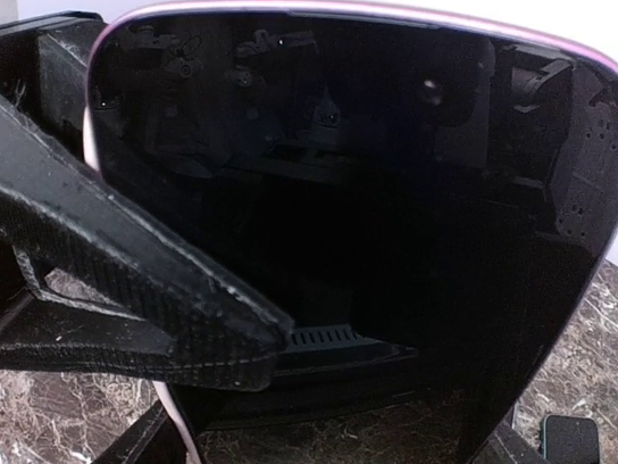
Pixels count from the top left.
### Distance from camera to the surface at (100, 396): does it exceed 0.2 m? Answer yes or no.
yes

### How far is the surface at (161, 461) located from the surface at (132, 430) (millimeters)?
12 mm

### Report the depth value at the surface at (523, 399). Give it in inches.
12.7 in

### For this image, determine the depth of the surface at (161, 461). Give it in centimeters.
8.2 cm

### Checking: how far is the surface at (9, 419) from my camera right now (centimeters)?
24.9 cm

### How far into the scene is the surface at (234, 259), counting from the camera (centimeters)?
6.2 cm

